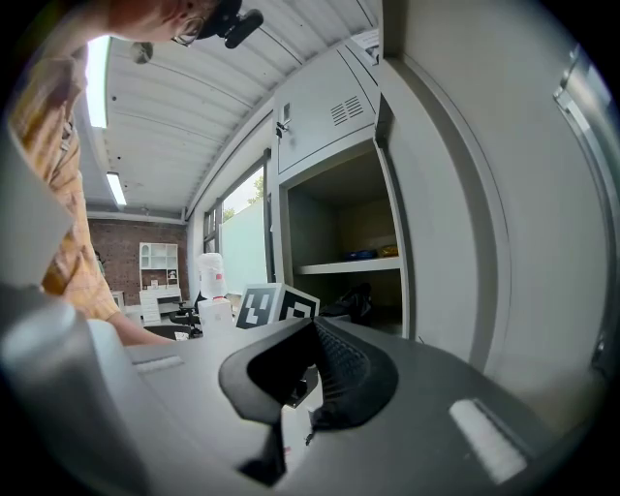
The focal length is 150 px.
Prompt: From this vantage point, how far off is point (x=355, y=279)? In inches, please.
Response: about 25.3 in

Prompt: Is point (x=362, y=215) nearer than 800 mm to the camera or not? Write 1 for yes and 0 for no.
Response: 1

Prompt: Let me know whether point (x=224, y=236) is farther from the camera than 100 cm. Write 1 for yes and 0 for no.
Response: 1

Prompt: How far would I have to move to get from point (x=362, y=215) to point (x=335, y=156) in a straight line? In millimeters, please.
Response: about 407 mm

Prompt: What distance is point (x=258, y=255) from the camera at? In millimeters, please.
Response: about 1752 mm

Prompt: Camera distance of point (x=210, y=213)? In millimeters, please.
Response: about 3052 mm

